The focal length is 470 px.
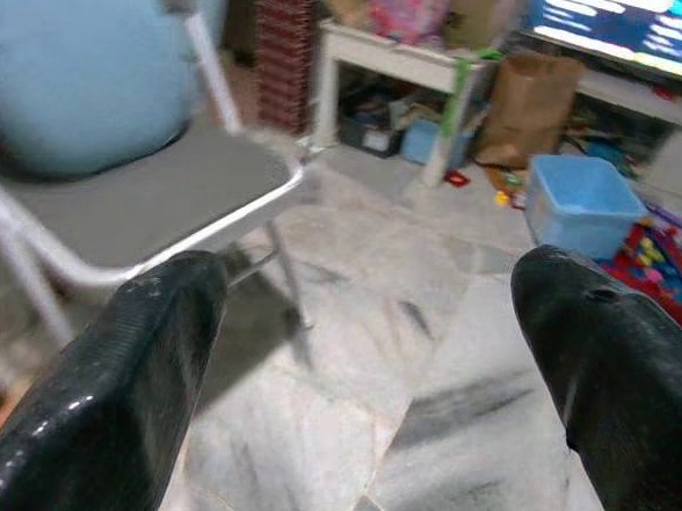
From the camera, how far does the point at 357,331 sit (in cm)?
102.2

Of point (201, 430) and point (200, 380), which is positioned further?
point (201, 430)

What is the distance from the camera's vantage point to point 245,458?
812 millimetres

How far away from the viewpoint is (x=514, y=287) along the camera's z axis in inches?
3.99

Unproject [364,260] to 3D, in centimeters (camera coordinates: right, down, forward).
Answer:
(5.8, 1.2, 118.1)

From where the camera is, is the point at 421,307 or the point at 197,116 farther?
the point at 421,307

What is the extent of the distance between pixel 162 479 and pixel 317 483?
2.635 feet

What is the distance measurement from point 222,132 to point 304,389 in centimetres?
50.2

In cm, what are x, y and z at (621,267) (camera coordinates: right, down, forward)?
(71.8, 3.0, 120.6)

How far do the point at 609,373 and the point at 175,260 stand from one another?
0.074m

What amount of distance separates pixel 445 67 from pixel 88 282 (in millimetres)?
1038

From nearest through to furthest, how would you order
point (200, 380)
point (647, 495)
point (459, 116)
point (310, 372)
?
point (647, 495)
point (200, 380)
point (310, 372)
point (459, 116)

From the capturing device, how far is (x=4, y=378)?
86.0 centimetres

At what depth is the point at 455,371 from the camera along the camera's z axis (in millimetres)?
972

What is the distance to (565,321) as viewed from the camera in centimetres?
8.1

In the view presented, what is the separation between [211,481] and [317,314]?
393mm

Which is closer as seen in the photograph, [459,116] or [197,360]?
[197,360]

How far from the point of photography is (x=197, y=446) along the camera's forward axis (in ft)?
2.683

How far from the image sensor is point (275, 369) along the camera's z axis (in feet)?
3.079

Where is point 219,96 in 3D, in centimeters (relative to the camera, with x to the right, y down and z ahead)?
(-22.2, -29.0, 85.4)

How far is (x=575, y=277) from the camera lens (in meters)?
0.083

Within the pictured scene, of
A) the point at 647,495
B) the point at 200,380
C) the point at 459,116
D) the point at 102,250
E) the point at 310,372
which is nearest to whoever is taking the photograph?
the point at 647,495

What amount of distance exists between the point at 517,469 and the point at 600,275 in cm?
89.3
